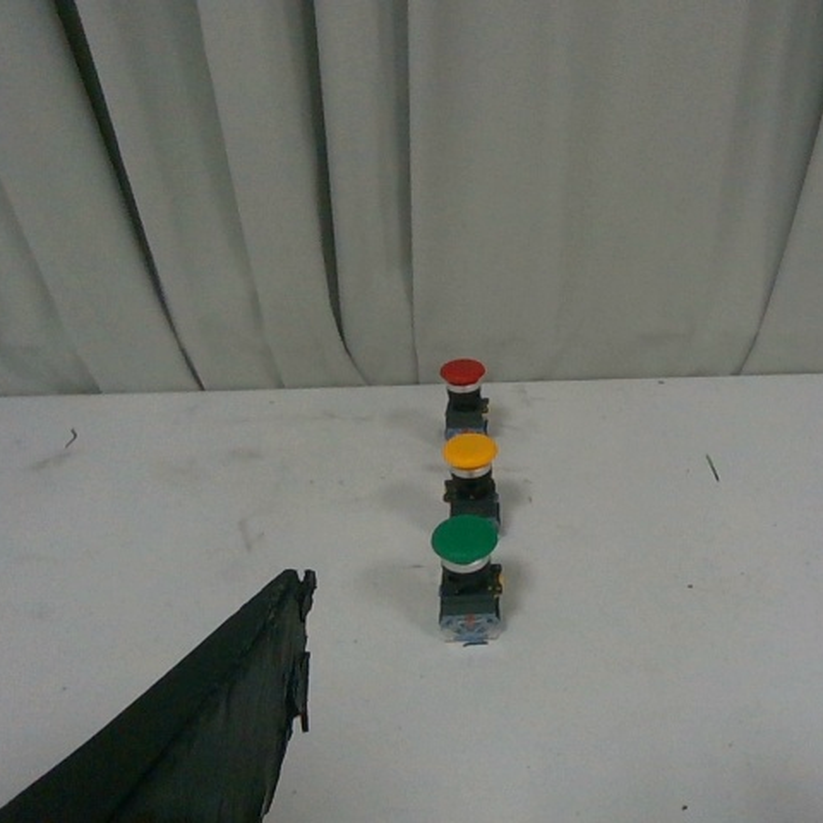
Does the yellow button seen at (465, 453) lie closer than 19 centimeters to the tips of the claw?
No
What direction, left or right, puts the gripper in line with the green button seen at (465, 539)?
Easy: left.
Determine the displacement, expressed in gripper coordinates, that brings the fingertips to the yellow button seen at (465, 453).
Shift 3.5 centimeters left, 18.6 centimeters down and 32.0 centimeters forward.
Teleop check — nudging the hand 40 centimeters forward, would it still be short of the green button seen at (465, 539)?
No
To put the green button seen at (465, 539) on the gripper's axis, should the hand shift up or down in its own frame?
To aim directly at the green button seen at (465, 539), the end effector must shift, in its own frame, down.
